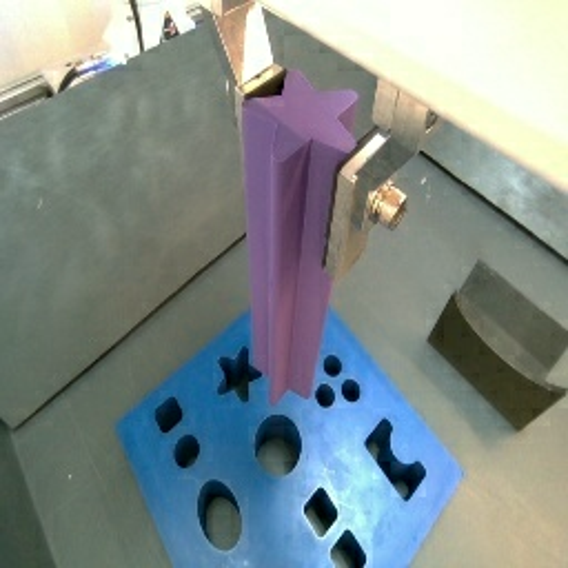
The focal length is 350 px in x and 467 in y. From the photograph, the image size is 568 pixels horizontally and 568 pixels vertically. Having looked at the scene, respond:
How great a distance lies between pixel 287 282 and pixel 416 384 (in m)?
0.299

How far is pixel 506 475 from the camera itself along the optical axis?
1.165 ft

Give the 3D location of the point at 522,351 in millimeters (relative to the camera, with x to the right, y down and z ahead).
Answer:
(291, 58, 409)

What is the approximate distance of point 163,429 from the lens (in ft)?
1.124

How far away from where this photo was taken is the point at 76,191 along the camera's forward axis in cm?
36.0

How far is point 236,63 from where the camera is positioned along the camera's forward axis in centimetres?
12.5

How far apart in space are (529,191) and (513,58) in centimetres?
60.4

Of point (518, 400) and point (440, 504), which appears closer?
point (440, 504)

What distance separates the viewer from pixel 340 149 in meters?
0.116

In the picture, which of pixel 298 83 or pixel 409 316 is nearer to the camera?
pixel 298 83

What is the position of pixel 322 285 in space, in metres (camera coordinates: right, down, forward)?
(0.020, 0.000, 0.155)

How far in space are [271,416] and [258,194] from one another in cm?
22.1

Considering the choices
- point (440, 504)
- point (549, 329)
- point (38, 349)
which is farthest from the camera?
point (549, 329)

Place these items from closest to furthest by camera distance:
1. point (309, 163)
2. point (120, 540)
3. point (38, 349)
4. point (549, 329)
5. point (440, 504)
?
point (309, 163)
point (440, 504)
point (120, 540)
point (38, 349)
point (549, 329)

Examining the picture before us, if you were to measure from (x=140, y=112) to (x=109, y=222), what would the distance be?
10.2 centimetres

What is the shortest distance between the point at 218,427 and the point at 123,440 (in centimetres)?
8.5

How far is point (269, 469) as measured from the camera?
0.341m

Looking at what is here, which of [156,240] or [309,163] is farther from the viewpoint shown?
[156,240]

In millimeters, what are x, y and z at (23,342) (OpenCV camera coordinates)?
(-255, 42, 345)

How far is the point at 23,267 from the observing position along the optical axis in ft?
1.098

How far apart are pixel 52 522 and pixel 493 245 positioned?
0.593m

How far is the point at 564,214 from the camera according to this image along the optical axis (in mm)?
526

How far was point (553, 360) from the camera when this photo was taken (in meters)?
0.401
